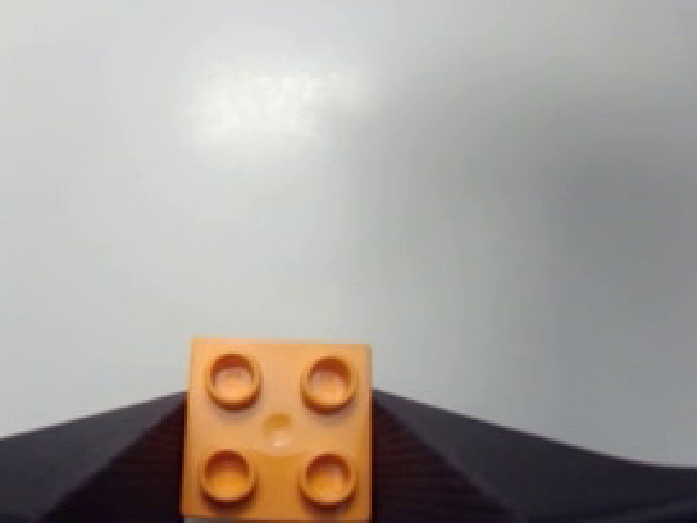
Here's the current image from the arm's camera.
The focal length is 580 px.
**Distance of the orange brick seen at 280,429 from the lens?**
Approx. 0.095 m.

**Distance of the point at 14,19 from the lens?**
Approx. 0.151 m.

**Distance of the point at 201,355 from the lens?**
Approx. 0.099 m.

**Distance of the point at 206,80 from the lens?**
Approx. 0.149 m.

